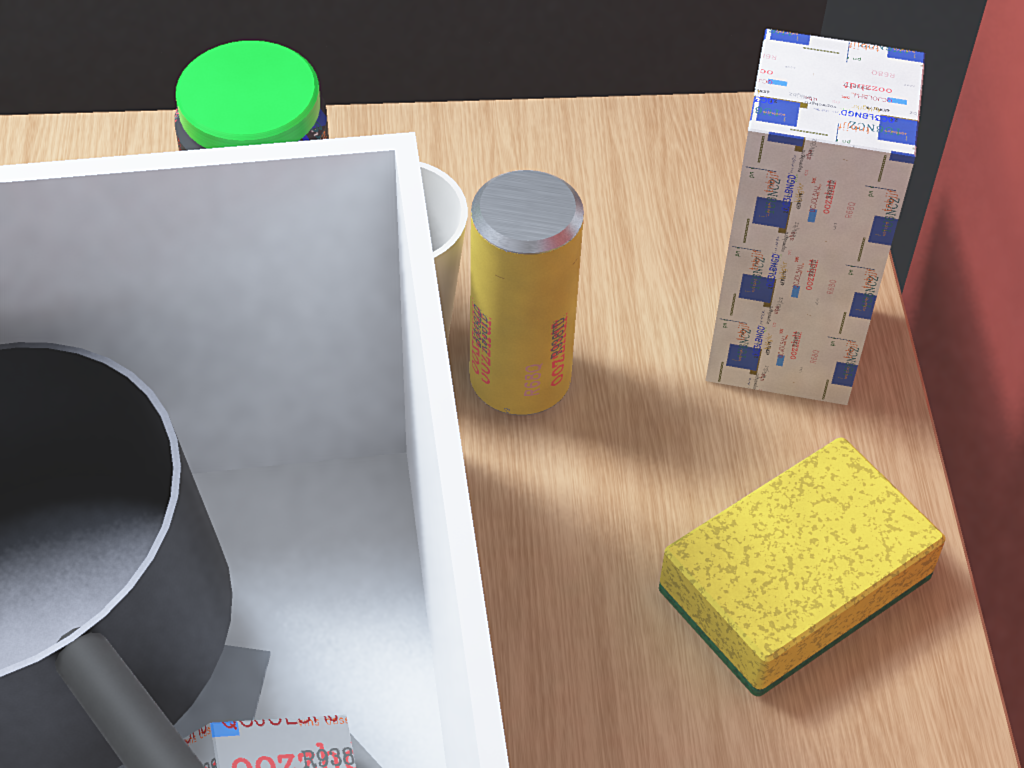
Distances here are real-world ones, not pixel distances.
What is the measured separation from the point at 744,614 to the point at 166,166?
1.076 feet

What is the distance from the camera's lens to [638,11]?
121.3cm

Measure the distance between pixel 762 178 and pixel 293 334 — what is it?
227 millimetres

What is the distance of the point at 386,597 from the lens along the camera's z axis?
89.9 cm

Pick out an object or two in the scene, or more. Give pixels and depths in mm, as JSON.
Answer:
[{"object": "box", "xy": [815, 213], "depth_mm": 872}]

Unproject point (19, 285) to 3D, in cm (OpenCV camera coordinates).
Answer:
(-21.3, -4.3, 81.3)

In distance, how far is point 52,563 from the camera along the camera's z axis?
0.85 meters

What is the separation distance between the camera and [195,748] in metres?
0.77

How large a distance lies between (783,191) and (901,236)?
136.8cm

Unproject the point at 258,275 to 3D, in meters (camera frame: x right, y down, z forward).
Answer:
(-0.112, -0.048, 0.829)

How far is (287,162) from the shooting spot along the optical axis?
776 mm

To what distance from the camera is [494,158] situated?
108.2 centimetres

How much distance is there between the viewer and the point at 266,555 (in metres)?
0.91

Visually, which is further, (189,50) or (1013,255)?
(189,50)

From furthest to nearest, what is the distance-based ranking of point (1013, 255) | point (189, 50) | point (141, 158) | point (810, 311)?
1. point (189, 50)
2. point (1013, 255)
3. point (810, 311)
4. point (141, 158)

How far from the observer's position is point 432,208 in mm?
946

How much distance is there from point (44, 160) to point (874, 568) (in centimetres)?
52.4

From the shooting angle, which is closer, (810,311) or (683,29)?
(810,311)
